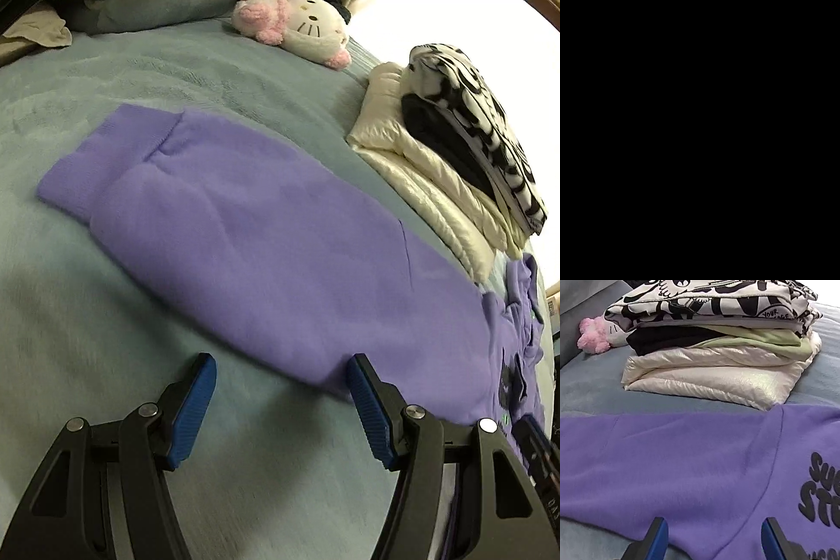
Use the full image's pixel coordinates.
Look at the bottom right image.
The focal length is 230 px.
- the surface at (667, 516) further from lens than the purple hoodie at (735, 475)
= no
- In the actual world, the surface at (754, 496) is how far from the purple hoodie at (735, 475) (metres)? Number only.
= 0.027
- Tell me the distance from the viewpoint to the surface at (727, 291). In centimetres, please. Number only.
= 26.6
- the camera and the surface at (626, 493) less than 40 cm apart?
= yes
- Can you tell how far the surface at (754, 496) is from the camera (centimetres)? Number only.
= 17.4
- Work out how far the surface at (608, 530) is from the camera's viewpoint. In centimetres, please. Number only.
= 17.3
